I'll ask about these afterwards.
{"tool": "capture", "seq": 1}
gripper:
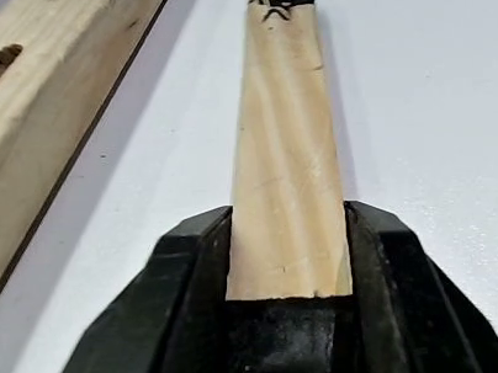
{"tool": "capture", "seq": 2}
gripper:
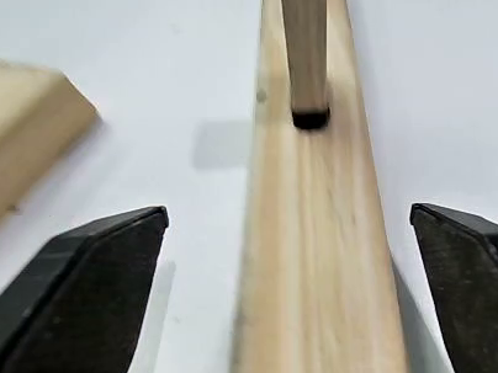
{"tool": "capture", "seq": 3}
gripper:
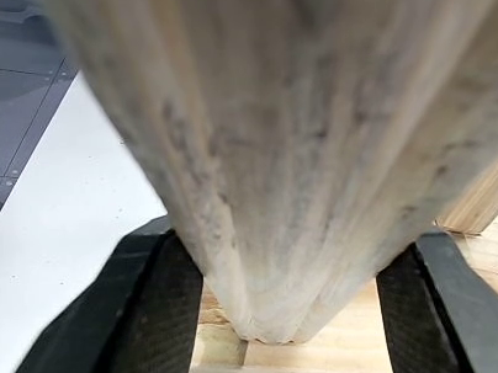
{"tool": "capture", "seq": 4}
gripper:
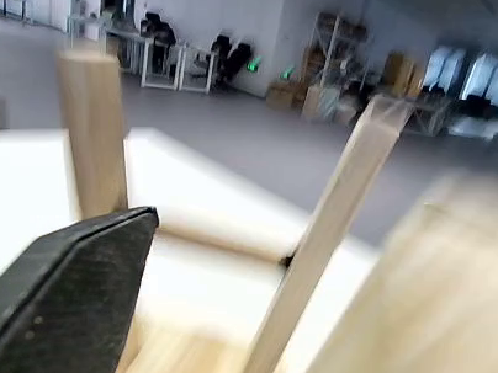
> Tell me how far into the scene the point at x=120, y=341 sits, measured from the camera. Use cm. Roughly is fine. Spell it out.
eight centimetres
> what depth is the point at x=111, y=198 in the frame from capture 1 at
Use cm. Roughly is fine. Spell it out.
twelve centimetres
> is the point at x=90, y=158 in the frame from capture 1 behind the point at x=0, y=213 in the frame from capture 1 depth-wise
yes
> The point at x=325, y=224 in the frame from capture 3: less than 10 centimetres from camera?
yes
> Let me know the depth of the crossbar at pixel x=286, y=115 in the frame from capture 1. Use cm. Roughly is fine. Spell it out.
eleven centimetres
